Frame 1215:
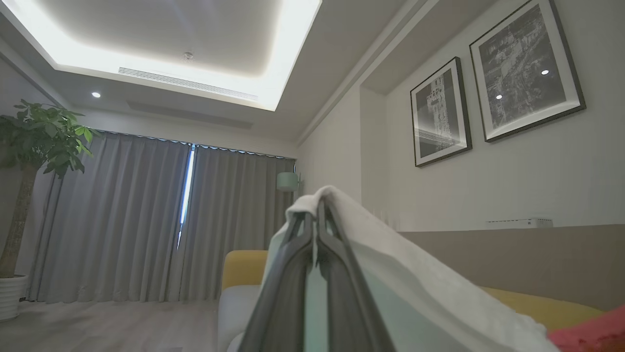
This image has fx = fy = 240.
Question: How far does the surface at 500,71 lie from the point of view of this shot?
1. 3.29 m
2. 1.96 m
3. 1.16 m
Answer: 3. 1.16 m

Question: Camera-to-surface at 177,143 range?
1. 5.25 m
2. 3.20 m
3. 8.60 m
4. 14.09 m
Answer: 2. 3.20 m

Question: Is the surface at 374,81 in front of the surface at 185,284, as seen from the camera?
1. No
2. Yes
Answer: 2. Yes

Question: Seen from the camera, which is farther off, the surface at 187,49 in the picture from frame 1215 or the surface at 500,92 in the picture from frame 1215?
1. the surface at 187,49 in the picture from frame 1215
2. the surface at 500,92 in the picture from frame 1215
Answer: 1. the surface at 187,49 in the picture from frame 1215

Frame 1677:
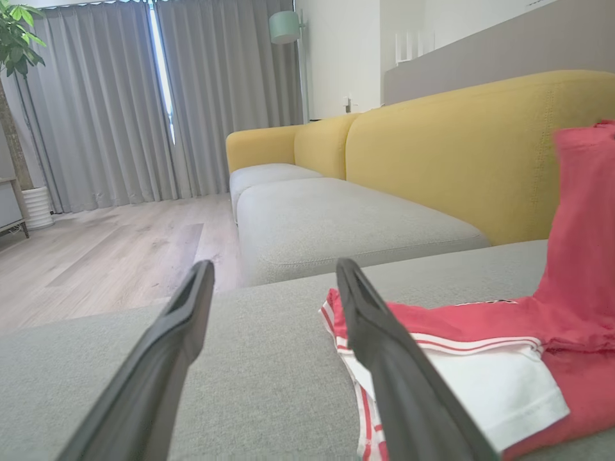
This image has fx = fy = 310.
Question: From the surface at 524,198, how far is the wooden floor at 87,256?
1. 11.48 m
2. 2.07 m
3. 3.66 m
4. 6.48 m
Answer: 2. 2.07 m

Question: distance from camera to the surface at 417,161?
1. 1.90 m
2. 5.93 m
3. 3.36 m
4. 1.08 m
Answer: 4. 1.08 m

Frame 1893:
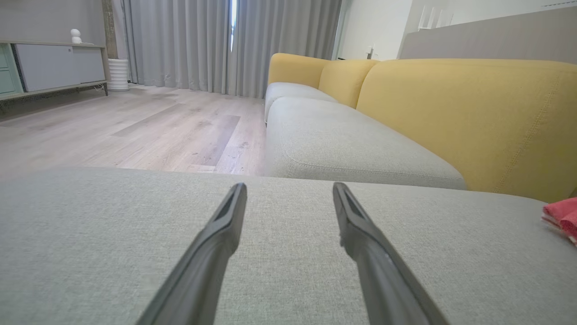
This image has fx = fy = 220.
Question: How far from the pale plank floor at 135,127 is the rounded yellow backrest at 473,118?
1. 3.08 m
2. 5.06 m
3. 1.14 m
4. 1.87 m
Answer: 4. 1.87 m

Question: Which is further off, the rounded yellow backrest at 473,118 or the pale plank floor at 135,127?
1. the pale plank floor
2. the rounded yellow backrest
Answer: 1. the pale plank floor

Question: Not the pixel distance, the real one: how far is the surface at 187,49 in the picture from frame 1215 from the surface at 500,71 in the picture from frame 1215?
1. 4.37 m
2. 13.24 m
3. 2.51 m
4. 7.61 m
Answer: 3. 2.51 m

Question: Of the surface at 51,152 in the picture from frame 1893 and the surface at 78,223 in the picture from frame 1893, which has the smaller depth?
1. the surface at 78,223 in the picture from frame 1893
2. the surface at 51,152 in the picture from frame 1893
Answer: 1. the surface at 78,223 in the picture from frame 1893

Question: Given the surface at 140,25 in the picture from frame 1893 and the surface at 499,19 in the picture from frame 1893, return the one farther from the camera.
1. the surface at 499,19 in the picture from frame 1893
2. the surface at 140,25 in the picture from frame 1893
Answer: 2. the surface at 140,25 in the picture from frame 1893

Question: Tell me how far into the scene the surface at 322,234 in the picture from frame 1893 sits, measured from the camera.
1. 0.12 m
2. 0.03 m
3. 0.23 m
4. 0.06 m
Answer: 3. 0.23 m

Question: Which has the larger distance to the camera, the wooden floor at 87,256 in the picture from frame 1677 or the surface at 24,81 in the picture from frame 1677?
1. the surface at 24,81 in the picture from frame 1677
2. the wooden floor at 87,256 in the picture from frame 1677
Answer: 1. the surface at 24,81 in the picture from frame 1677

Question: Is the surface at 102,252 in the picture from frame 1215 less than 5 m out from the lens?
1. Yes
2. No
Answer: 1. Yes

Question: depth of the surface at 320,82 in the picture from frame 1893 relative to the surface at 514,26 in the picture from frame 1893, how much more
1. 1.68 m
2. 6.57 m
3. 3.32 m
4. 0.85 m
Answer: 1. 1.68 m

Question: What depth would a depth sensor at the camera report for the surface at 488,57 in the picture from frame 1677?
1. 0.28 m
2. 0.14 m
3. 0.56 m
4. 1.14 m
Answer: 4. 1.14 m

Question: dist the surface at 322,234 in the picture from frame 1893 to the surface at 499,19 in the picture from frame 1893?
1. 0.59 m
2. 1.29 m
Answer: 2. 1.29 m

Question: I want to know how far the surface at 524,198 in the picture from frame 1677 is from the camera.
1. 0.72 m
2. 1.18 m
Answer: 1. 0.72 m

